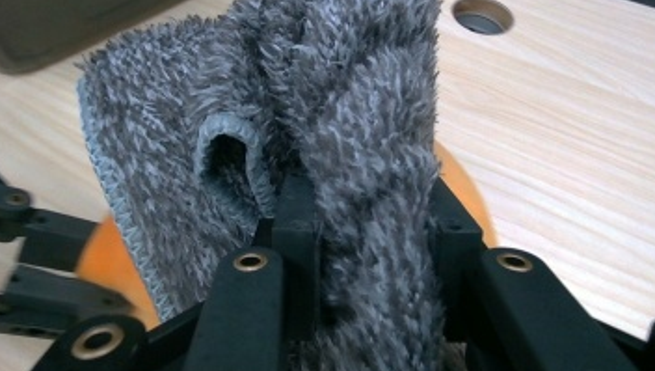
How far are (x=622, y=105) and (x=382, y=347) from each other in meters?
0.30

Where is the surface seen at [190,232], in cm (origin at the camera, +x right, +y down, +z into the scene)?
(-3.2, 1.1, 9.6)

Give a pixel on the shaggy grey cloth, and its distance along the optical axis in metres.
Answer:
(322, 107), 0.086 metres

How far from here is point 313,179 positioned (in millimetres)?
86

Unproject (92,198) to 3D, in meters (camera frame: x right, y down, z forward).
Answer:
(-0.131, 0.007, 0.224)

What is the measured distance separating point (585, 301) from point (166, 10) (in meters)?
0.34

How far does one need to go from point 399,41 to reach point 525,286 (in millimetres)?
56

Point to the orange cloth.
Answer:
[466, 194]

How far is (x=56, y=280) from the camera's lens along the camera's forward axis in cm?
12.4

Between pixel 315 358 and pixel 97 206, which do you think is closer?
pixel 315 358

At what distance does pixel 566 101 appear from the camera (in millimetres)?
277

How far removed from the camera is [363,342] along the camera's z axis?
2.87 inches

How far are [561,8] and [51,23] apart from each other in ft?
1.27

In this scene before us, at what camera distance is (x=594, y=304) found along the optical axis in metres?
0.21

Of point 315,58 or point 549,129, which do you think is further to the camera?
point 549,129

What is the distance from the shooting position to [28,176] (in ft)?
0.76

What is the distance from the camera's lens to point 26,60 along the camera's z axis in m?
0.27

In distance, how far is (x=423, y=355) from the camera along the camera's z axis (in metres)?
0.07

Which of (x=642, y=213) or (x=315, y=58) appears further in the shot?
(x=642, y=213)
